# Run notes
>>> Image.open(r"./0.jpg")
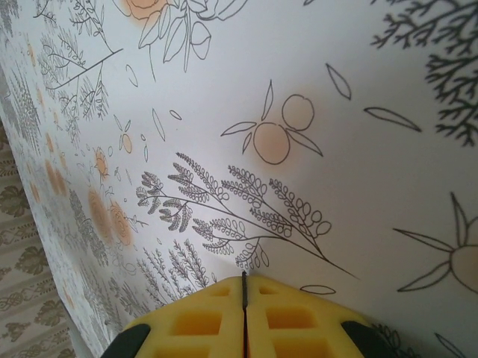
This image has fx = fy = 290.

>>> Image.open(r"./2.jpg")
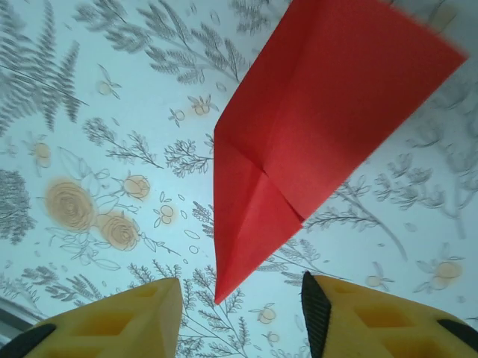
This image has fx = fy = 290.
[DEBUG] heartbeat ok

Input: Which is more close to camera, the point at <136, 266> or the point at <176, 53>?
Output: the point at <176, 53>
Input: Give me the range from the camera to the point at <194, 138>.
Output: 180 millimetres
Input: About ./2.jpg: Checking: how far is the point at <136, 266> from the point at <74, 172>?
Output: 80 millimetres
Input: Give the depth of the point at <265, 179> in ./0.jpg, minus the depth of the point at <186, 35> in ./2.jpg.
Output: -88 millimetres
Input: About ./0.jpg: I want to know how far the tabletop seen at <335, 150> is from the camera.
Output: 59 millimetres
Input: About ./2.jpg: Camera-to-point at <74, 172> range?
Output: 202 millimetres
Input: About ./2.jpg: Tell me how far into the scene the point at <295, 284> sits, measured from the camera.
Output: 194 millimetres
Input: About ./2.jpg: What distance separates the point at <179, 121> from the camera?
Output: 179 millimetres
